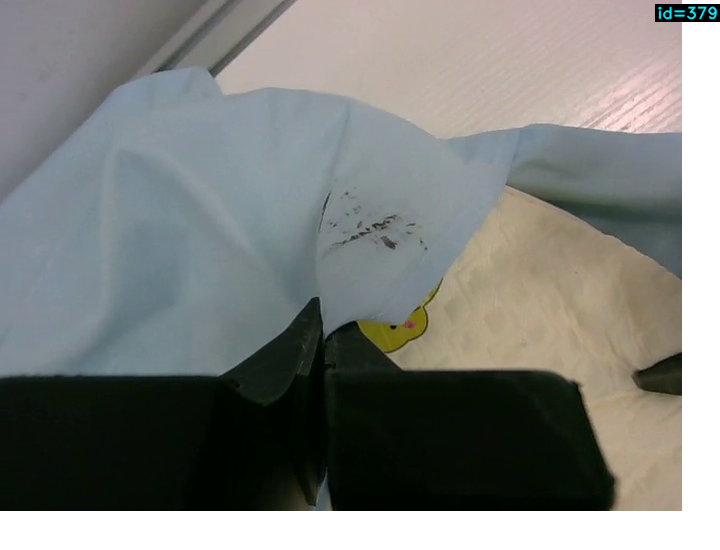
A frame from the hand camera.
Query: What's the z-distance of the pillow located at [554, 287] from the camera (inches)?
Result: About 7.6 inches.
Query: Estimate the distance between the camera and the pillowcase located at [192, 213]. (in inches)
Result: About 9.5 inches.
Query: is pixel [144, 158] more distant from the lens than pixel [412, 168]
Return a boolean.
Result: True
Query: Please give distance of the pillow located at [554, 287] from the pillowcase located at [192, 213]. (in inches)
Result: About 7.8 inches.
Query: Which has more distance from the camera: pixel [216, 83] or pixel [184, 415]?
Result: Pixel [216, 83].
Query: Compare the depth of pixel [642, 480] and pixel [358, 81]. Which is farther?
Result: Pixel [358, 81].
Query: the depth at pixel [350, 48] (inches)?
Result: About 10.3 inches.
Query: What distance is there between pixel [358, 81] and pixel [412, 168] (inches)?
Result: About 3.6 inches.
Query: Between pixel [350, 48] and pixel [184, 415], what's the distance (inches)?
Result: About 10.8 inches.
